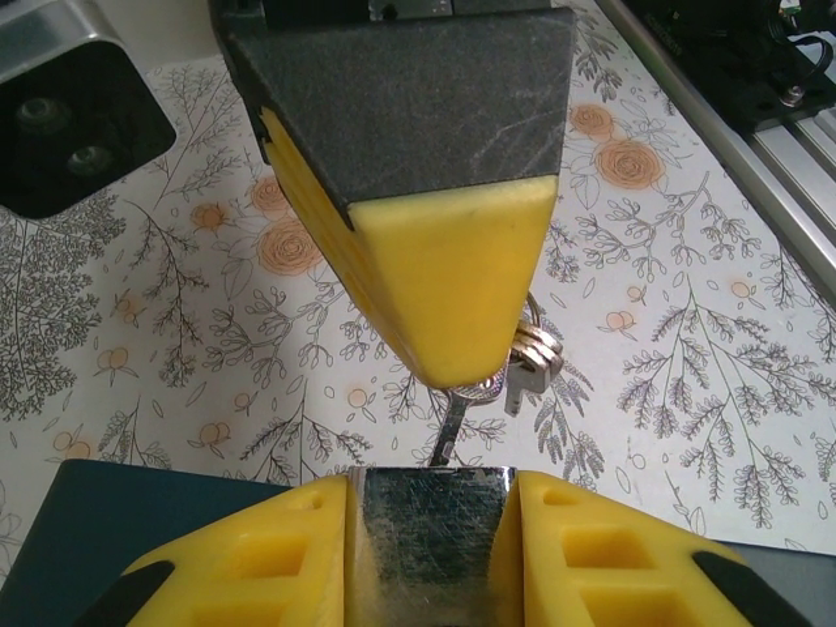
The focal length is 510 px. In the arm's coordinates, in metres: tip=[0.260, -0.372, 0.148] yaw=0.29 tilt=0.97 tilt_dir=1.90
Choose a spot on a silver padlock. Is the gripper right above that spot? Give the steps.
Silver padlock: pixel (435, 529)
Spot straight below the gripper: (432, 500)
Error right in the picture ≈ 0.001 m
Error up in the picture ≈ -0.006 m
Picture right, in the arm's axes = (cos(yaw), sin(yaw)) = (cos(0.29), sin(0.29)) = (0.958, 0.286)
Picture up, in the arm's axes = (-sin(yaw), cos(yaw)) = (-0.286, 0.958)
Move = error right × picture right + error up × picture up = 0.001 × (0.958, 0.286) + (-0.006) × (-0.286, 0.958) = (0.003, -0.005) m
Goal = tip + move = (0.260, -0.372) + (0.003, -0.005) = (0.263, -0.377) m
Length of the move = √(0.003² + (-0.005)²) = 0.006 m
Lined up (within 0.02 m)? 0.006 < 0.02, so yes
